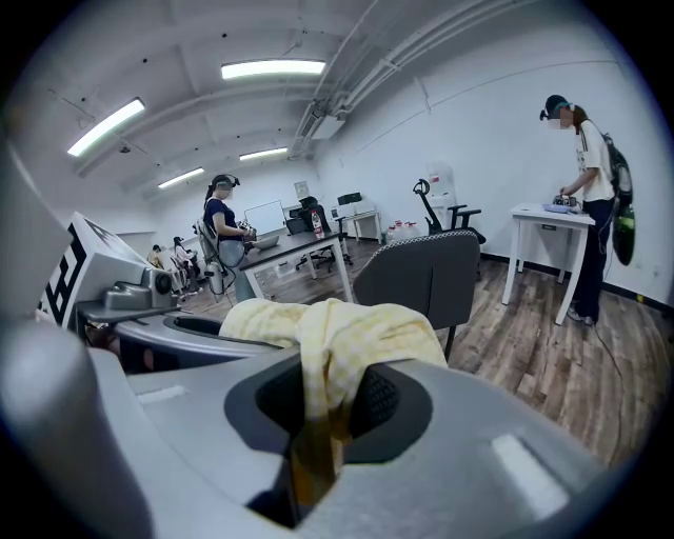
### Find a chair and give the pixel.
(423,273)

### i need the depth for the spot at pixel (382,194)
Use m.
2.91

